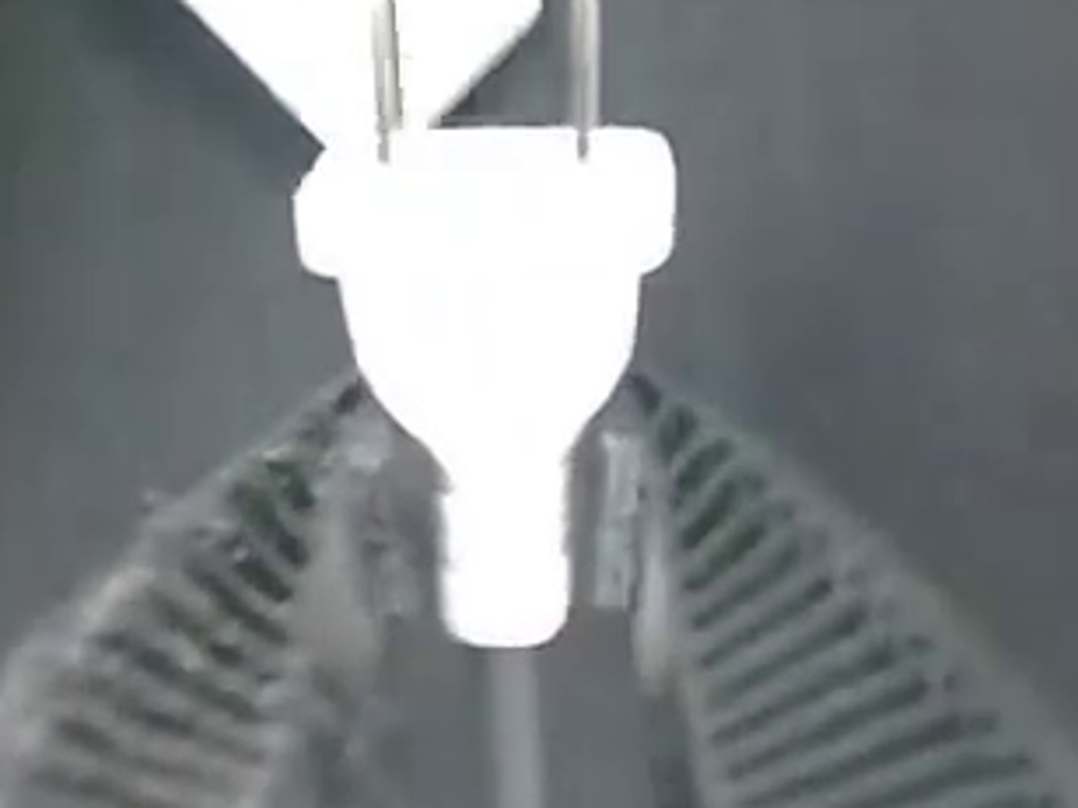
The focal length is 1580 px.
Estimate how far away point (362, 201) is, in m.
0.113
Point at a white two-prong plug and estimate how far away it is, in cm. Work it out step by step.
Pixel: (491, 253)
Endpoints: (353, 349), (673, 226)
Size in pixels = √((673 − 353)² + (349 − 226)²) = 343 px
Physical size ≈ 2.5 cm
Depth = focal length × physical size ÷ size in pixels = 1580 × 2.5 ÷ 343 = 11.5 cm
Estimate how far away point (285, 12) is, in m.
0.171
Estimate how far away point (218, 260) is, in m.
0.189
